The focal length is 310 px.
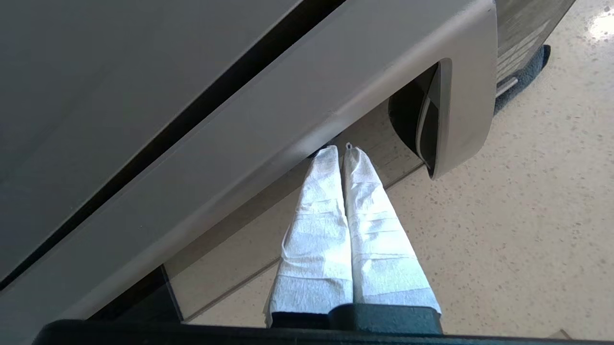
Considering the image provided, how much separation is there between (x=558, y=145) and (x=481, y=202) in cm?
9.2

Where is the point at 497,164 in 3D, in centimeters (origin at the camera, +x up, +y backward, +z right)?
(1.0, -32.5, 20.2)

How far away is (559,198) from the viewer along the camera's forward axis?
304 mm

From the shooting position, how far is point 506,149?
0.32 metres

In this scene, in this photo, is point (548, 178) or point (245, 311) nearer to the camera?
point (548, 178)

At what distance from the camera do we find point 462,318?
1.042 ft

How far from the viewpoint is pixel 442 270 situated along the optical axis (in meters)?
0.33

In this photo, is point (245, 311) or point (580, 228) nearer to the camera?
point (580, 228)

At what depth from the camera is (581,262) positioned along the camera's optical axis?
29.2 centimetres

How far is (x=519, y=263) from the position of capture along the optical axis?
0.31 m

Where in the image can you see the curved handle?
(268, 144)

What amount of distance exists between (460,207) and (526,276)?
8.9 centimetres

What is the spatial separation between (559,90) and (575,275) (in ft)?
0.60

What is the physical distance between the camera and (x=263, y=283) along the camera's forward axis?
396mm

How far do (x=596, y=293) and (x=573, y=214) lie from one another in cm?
7.4

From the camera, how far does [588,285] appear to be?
0.947 feet

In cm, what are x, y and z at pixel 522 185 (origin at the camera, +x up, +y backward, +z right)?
(-1.2, -31.6, 22.2)
